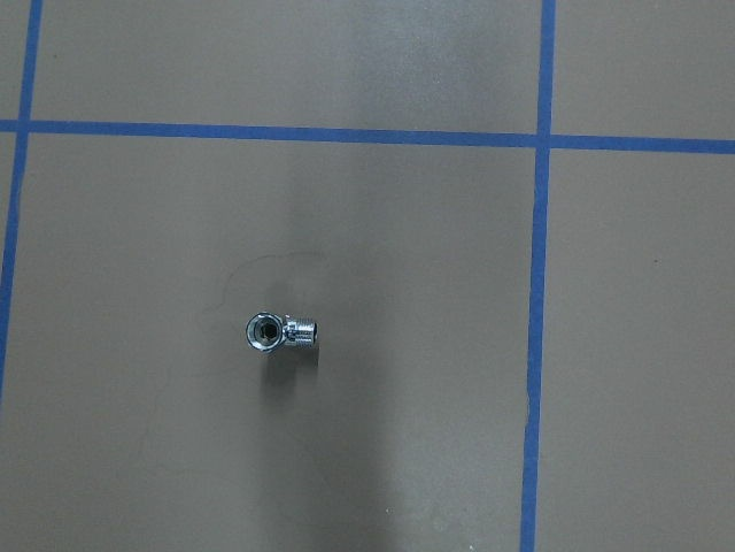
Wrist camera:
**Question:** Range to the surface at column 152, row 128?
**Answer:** Close to 0.408 metres.

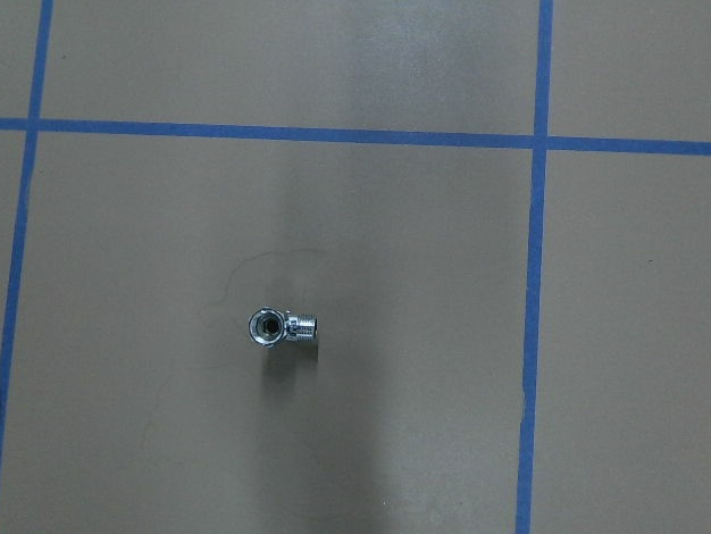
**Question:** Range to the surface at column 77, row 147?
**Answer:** Close to 0.418 metres.

